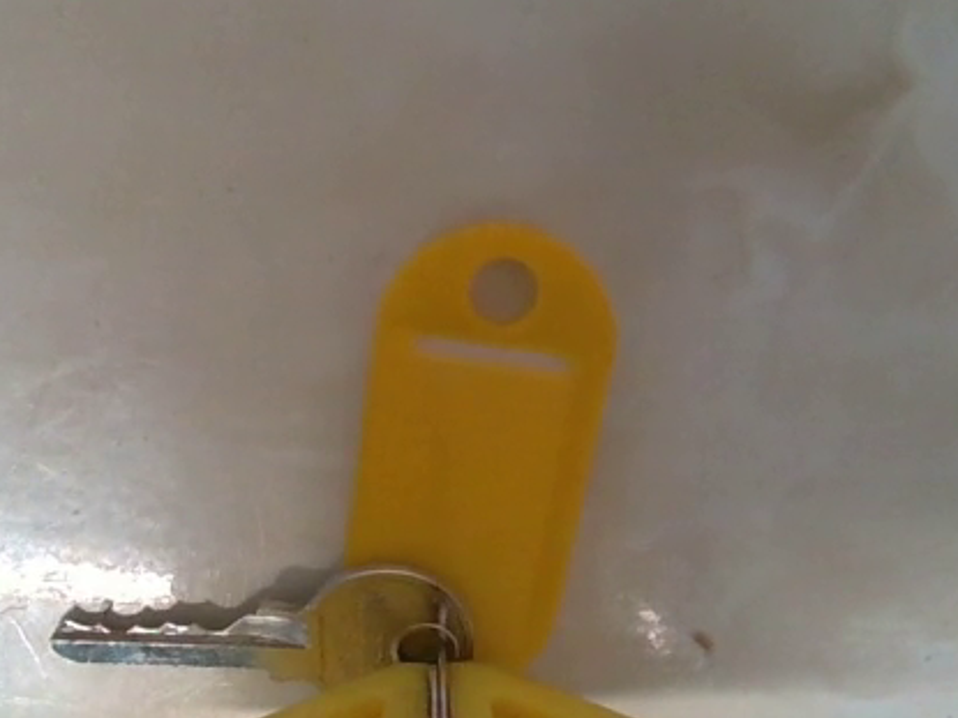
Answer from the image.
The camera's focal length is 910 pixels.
Question: Quick one: down or up in the image to get the gripper lined up with the yellow tag at (x=483, y=412)? Return JSON.
Answer: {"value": "up"}

Question: For the yellow tag at (x=483, y=412) to end up at the keys at (x=195, y=631), does it shift right or left? Return JSON.
Answer: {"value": "left"}

Question: To get to the keys at (x=195, y=631), what vertical direction in the photo does the yellow tag at (x=483, y=412) need to move in? Return JSON.
Answer: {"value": "down"}

